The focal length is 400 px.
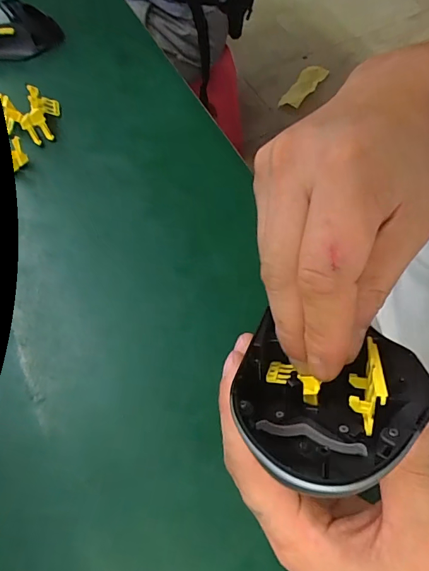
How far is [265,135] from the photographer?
135.8 centimetres

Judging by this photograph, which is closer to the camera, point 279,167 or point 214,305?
point 279,167

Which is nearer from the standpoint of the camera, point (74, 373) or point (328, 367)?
point (328, 367)

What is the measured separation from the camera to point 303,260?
0.16 meters

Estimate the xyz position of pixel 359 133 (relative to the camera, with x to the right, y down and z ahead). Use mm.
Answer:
(56, -58, 155)

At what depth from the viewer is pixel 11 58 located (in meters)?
0.46

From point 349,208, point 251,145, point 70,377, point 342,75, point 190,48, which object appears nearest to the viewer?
point 349,208

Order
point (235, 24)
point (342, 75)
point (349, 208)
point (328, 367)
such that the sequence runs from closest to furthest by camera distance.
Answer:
1. point (349, 208)
2. point (328, 367)
3. point (235, 24)
4. point (342, 75)

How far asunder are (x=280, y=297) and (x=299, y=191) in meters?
0.05

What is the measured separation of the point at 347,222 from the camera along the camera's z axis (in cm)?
14.9

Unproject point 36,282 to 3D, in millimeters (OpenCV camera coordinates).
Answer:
(-147, -2, 334)

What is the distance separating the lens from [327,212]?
15.2 centimetres

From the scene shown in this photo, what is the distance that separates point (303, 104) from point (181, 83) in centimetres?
110.1

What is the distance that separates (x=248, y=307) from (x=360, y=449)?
16.3cm

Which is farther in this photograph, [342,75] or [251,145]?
[342,75]

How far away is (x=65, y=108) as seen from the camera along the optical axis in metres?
0.42

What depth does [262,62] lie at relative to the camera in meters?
1.48

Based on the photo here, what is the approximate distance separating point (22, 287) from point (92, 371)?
3.77 inches

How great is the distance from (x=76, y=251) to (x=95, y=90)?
20.8 centimetres

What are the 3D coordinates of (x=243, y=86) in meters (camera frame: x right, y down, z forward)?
(0.103, -0.696, 1.414)

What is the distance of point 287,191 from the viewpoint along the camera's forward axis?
167 millimetres

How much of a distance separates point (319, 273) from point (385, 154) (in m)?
0.05

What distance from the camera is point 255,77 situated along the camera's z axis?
1.43 metres
